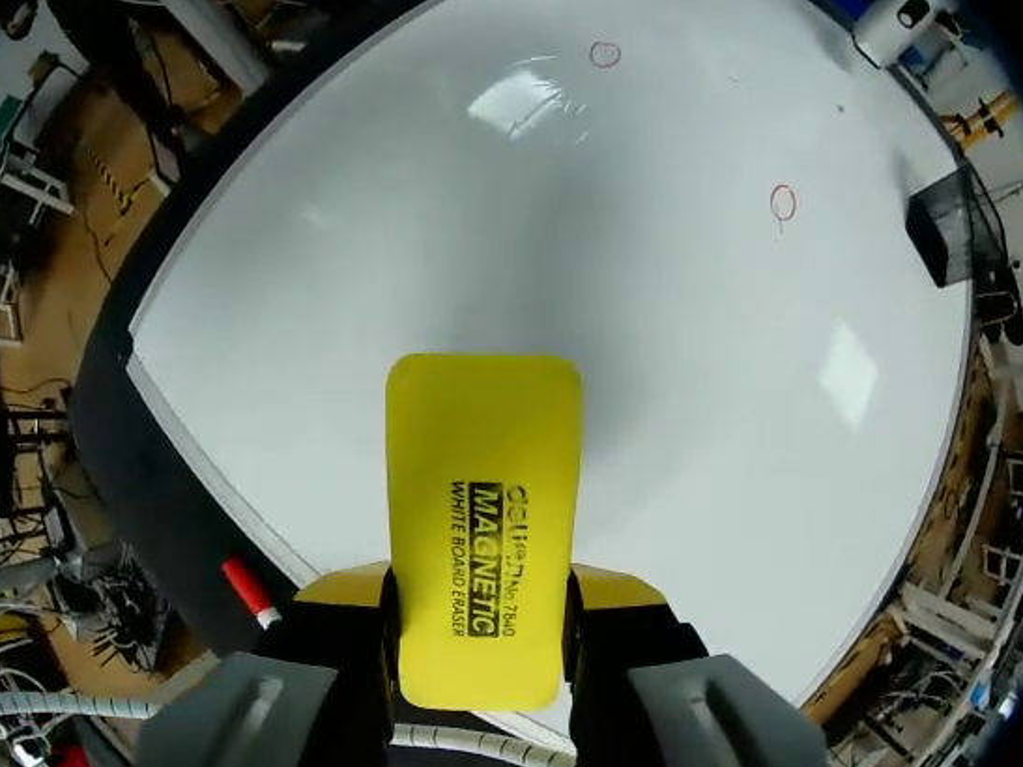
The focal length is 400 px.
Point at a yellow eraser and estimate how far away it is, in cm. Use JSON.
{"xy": [481, 425], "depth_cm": 9.5}
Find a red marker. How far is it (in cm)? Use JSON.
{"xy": [244, 584], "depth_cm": 18.8}
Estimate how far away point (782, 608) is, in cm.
16.5
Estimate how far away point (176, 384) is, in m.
0.20
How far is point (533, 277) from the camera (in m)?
0.18
